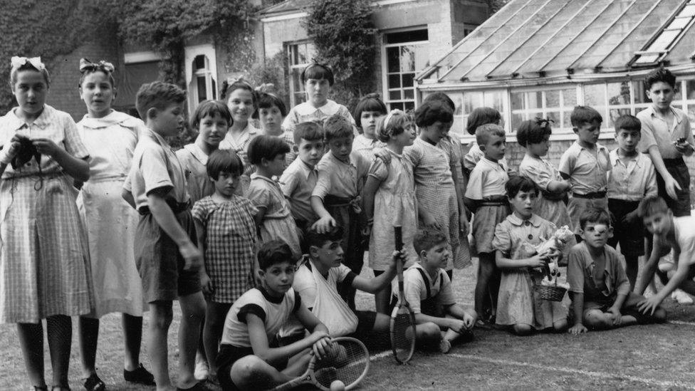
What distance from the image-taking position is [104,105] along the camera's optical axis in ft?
19.1

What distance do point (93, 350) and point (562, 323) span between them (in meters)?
3.55

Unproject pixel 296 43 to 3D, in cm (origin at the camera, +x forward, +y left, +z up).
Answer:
(2345, 138, 411)

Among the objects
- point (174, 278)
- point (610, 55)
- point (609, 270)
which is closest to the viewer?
point (174, 278)

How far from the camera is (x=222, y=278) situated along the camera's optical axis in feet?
18.2

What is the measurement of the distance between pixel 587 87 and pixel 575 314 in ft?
32.1

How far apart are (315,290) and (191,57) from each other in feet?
68.0

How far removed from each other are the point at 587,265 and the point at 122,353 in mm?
3752

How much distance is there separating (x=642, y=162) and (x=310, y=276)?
352 cm

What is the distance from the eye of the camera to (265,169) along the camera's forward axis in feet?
19.9

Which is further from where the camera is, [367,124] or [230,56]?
[230,56]

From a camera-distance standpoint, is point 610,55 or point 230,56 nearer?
point 610,55

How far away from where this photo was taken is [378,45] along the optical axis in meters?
22.0

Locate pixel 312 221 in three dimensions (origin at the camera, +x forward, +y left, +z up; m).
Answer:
(6.56, 0.26, -0.19)

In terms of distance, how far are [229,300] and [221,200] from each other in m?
0.65

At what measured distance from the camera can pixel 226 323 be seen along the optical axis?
17.6ft

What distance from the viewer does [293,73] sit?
935 inches

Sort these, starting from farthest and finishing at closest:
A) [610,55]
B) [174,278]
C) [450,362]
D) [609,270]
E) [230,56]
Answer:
[230,56]
[610,55]
[609,270]
[450,362]
[174,278]

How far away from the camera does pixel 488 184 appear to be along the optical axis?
724 centimetres

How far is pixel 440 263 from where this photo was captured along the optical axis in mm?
6398

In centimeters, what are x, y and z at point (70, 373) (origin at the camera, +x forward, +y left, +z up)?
(609, 195, -125)

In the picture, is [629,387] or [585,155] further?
[585,155]

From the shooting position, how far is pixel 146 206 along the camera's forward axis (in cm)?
505
